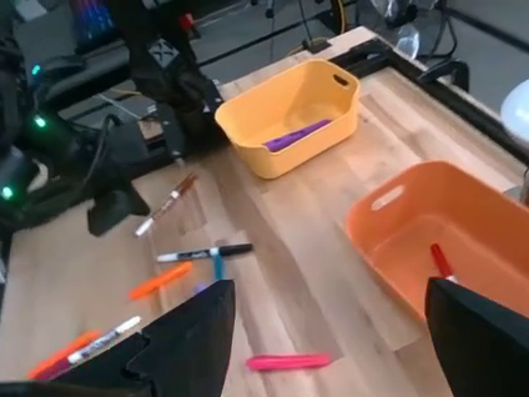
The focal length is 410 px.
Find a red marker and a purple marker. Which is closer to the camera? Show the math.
Red marker: at (266, 362), depth ≈ 41.6 cm
Purple marker: at (287, 139), depth ≈ 62.6 cm
Compare the depths: 41.6 < 62.6
Answer: red marker
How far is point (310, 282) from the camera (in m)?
0.479
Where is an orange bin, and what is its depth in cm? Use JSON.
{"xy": [518, 261], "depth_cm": 41.4}
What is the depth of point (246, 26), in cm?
313.1
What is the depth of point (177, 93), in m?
0.632
